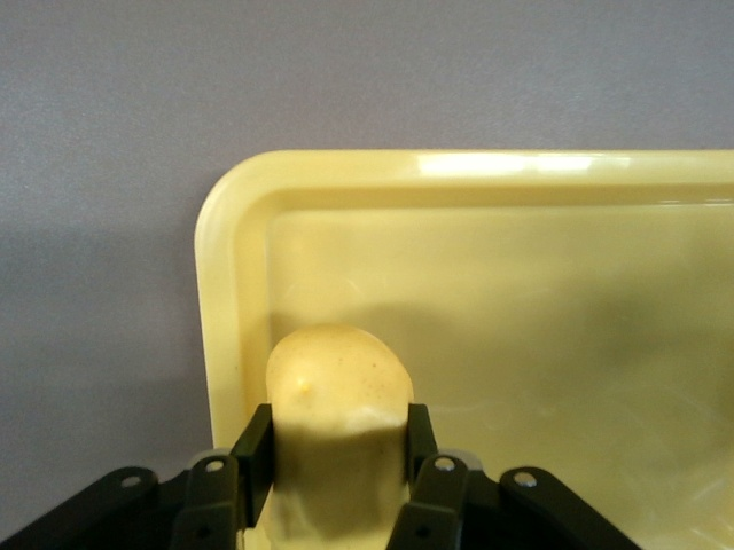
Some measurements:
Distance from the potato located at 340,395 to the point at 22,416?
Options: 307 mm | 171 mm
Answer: 171 mm
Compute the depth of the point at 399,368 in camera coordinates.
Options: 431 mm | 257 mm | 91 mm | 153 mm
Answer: 153 mm
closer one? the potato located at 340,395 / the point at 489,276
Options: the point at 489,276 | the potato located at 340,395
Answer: the potato located at 340,395
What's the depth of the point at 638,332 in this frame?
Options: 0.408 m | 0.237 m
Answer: 0.237 m
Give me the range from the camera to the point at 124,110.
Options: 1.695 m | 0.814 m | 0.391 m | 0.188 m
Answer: 0.188 m
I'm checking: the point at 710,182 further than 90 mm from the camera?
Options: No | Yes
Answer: Yes
